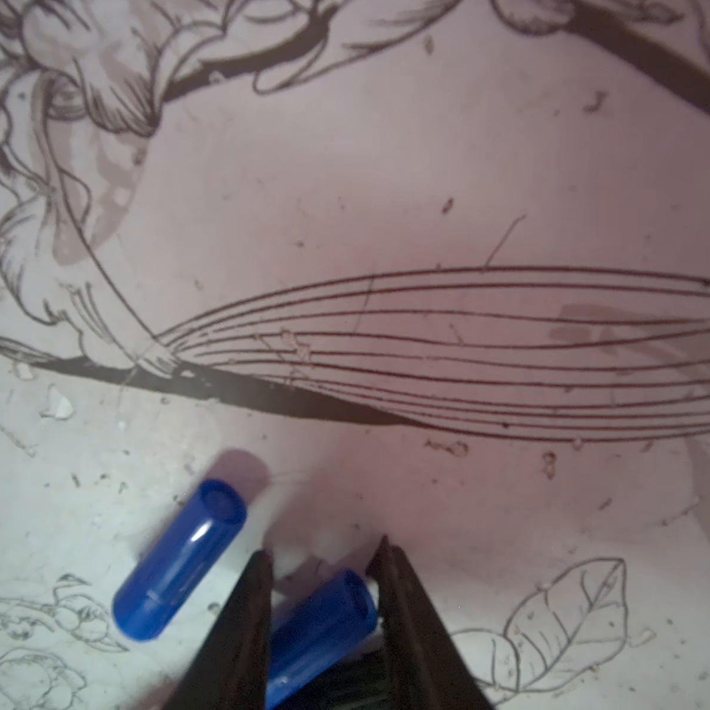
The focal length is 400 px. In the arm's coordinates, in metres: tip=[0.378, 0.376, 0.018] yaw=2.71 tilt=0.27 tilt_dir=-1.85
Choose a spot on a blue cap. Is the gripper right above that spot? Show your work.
Blue cap: at (206, 526)
Where the gripper would land: (319, 565)
Gap right in the picture ≈ -0.024 m
Gap up in the picture ≈ 0.018 m
Picture right, in the arm's axes = (cos(yaw), sin(yaw)) = (cos(2.71), sin(2.71)) = (-0.908, 0.418)
Picture up, in the arm's axes = (-sin(yaw), cos(yaw)) = (-0.418, -0.908)
Move = gap right × picture right + gap up × picture up = -0.024 × (-0.908, 0.418) + 0.018 × (-0.418, -0.908) = (0.014, -0.026) m
Goal = tip + move = (0.378, 0.376) + (0.014, -0.026) = (0.392, 0.350) m
Distance to move = √(0.014² + (-0.026)²) = 0.030 m
Lined up (within 0.02 m)? 0.030 ≥ 0.02, so no
